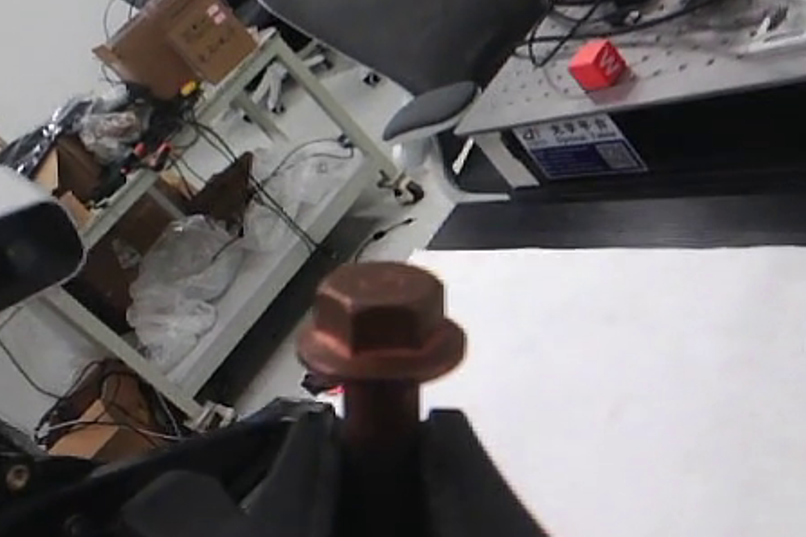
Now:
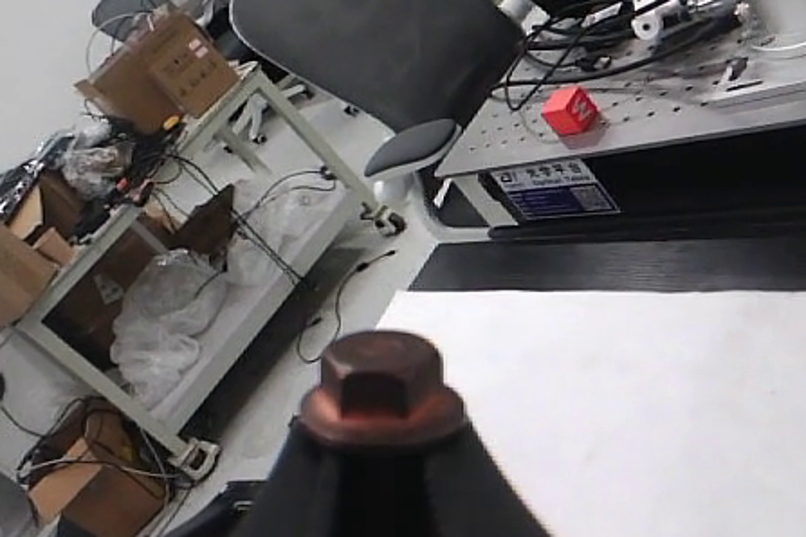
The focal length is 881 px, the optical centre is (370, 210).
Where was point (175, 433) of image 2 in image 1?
[191, 396]
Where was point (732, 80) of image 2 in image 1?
[771, 30]
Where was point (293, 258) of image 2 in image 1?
[309, 225]
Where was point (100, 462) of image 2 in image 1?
[116, 423]
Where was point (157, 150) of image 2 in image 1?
[175, 115]
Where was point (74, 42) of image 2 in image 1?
[92, 11]
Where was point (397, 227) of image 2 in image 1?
[415, 196]
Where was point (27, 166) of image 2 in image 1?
[45, 130]
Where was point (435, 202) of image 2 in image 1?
[454, 168]
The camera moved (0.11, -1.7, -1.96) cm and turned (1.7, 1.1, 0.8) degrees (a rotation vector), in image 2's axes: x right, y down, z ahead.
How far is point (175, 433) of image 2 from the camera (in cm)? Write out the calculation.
Same point in image 1: (191, 396)
Lens distortion: small
Corrected for the turn = (191, 396) rotated by (-1.7, -1.1, -0.8) degrees = (175, 427)
Parallax in y = 427 - 433 = -6 px, too small to triangulate
Depth ≈ 283.9 cm
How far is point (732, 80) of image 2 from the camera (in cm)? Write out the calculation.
Same point in image 1: (771, 30)
Lens distortion: small
Corrected for the turn = (771, 30) rotated by (-1.7, -1.1, -0.8) degrees = (746, 53)
Parallax in y = 53 - 80 = -27 px
Pixels from centre = 53 - 210 = -157 px
Depth = (focal length * move down - pixels from centre * move ahead) / parallax = (881 * (-1.7) - (-157) * (-1.96)) / (-27) = (-1497.7 - 307.72) / (-27) = -1805.42 / (-27) = 66.9 cm
